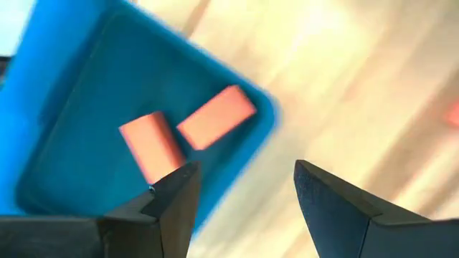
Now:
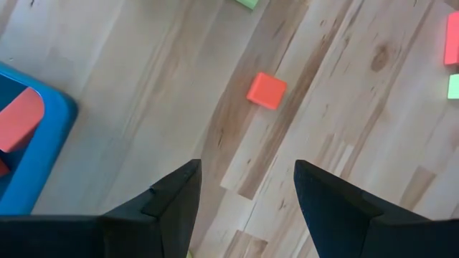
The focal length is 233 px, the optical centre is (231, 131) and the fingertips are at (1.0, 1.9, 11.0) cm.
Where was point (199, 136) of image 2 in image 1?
[379, 155]
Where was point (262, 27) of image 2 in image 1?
out of view
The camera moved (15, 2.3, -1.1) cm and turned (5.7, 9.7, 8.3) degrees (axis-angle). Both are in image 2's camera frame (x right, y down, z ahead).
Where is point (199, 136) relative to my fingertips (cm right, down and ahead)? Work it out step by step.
Match in image 1: (379, 155)
Lens distortion: small
Without the rotation = (379, 155) rotated by (-5.7, -9.7, -8.3) degrees = (333, 158)
Shift in x = 333 - 199 = 134 px
Pixels from centre = 333 - 231 = 102 px
Depth = (focal length · move right - pixels from centre · move ahead) / shift = (233 · 15 - 102 · (-1.1)) / 134 = (3495 - (-112.2)) / 134 = 3607.2 / 134 = 26.9 cm
Right of the camera = (x - centre x) · depth / focal length = (199 - 231) · 26.9 / 233 = -3.7 cm
Down from the camera = (y - centre y) · depth / focal length = (136 - 131) · 26.9 / 233 = 0.6 cm
Offset = (right, down, depth) - fingertips = (-3.7, 0.6, 26.9) - (1.0, 1.9, 11.0) = (-4.7, -1.3, 15.9) cm
Between the fingers? no
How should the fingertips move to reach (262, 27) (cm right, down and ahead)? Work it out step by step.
Match in image 1: out of view, so can't triangulate
Depth by eye ≈ 26.2 cm
Right of the camera = (x - centre x) · depth / focal length = (262 - 231) · 26.2 / 233 = 3.5 cm
Down from the camera = (y - centre y) · depth / focal length = (27 - 131) · 26.2 / 233 = -11.7 cm
Offset = (right, down, depth) - fingertips = (3.5, -11.7, 26.2) - (1.0, 1.9, 11.0) = (2.5, -13.6, 15.2) cm
Between the fingers? no
